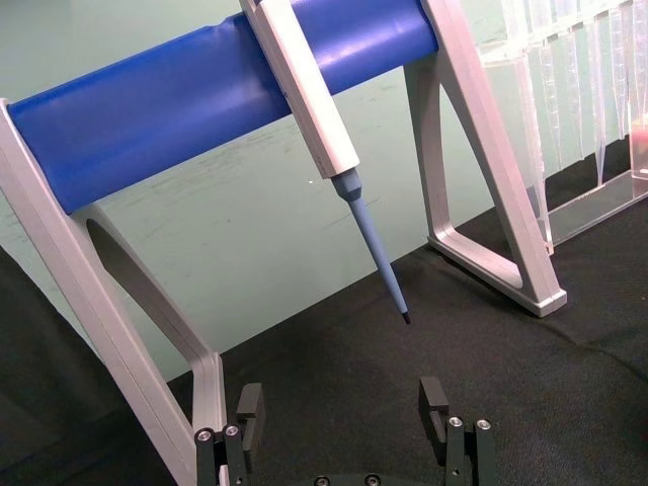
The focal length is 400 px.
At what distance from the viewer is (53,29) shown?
1.740 feet

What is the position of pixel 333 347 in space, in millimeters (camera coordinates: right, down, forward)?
(7, 101, 363)

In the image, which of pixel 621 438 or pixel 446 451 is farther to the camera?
pixel 621 438

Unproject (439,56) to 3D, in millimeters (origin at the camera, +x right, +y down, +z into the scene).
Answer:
(78, -123, 269)

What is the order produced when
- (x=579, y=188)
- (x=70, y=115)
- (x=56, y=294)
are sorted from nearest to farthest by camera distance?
(x=70, y=115)
(x=579, y=188)
(x=56, y=294)

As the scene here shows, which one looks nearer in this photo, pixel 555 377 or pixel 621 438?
pixel 621 438

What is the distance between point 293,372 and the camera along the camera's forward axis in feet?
1.160

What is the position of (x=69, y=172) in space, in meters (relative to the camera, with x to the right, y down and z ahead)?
(-0.151, -0.038, 0.233)

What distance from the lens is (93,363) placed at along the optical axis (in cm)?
59.4

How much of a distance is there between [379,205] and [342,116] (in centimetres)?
17.6

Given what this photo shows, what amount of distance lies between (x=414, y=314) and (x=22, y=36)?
608 mm

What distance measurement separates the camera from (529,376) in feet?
0.863

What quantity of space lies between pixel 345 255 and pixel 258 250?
0.167 metres

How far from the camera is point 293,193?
69.5cm

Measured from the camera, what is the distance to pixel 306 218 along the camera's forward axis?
715 mm

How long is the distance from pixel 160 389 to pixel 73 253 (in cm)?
9.6

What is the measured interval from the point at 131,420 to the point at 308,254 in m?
0.418

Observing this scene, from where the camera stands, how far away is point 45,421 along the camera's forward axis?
1.759ft

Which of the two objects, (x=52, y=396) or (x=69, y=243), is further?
(x=52, y=396)

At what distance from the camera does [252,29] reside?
9.46 inches

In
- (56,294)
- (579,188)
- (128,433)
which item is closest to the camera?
(128,433)

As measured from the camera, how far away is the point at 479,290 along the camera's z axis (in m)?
0.357

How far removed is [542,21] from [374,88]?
0.389 meters
